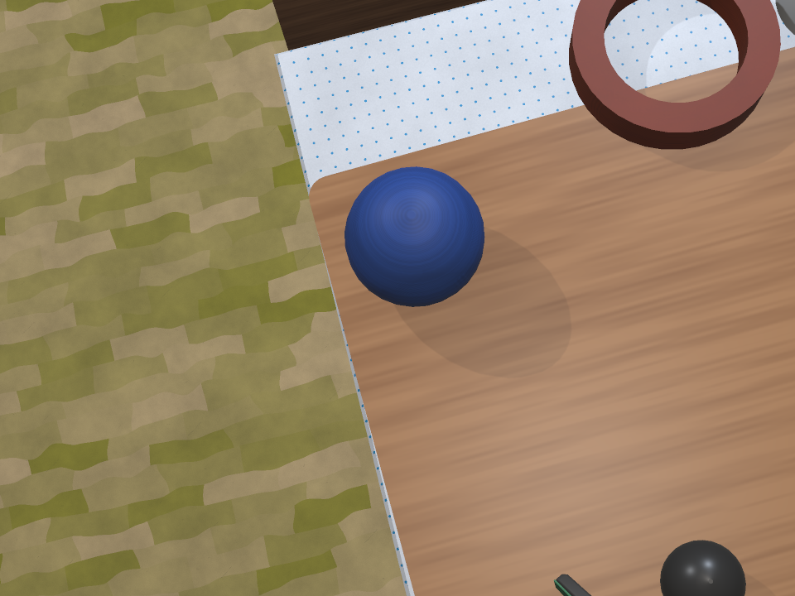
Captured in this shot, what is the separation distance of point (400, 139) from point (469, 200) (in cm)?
8.7

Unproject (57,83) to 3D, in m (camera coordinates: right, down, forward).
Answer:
(-0.463, -0.292, 1.654)

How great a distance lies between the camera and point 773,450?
2.016 ft

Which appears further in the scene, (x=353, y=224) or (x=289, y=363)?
(x=289, y=363)

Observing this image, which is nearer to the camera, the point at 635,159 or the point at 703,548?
the point at 703,548

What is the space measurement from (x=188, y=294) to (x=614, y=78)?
1007mm

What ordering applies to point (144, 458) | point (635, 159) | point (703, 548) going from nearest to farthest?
point (703, 548) < point (635, 159) < point (144, 458)

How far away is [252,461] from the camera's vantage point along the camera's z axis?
150.9cm

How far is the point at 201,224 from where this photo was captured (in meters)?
1.591

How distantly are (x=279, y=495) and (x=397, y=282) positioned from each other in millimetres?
951

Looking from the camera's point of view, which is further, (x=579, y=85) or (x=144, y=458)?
(x=144, y=458)

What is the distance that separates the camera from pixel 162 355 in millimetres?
1549

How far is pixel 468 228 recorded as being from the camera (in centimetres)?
59.2

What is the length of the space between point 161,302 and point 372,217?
3.353ft

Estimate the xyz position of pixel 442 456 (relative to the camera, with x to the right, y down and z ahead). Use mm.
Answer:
(23, 81, 623)

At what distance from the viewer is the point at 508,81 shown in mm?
676

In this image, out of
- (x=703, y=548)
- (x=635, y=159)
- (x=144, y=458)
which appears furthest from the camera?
(x=144, y=458)

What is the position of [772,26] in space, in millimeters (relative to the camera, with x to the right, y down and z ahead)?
(199, -145, 647)

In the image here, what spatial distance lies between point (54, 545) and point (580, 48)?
3.564 ft

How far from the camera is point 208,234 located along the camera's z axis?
1.587 metres

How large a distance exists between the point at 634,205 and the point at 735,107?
0.238 ft

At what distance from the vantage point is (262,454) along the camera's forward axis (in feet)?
4.954

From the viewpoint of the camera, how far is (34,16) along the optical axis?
168.1cm
